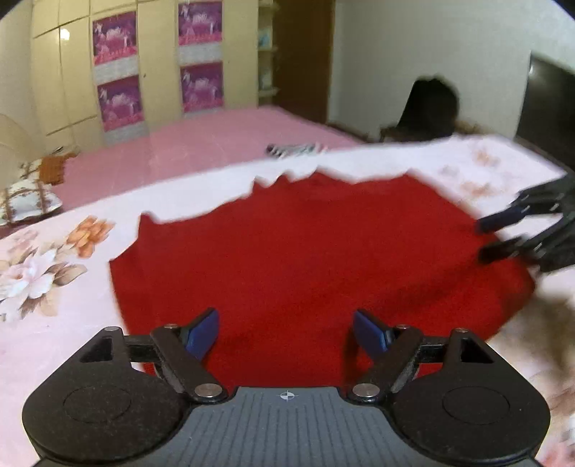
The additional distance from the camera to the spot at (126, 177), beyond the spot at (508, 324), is 89 cm.
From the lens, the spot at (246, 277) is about 21 cm away.
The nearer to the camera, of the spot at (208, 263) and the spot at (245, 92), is the spot at (208, 263).
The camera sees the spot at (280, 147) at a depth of 110 cm.
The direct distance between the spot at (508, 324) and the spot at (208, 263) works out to 29 cm.
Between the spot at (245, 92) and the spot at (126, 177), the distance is 168 cm.
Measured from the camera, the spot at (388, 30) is 198 cm away.
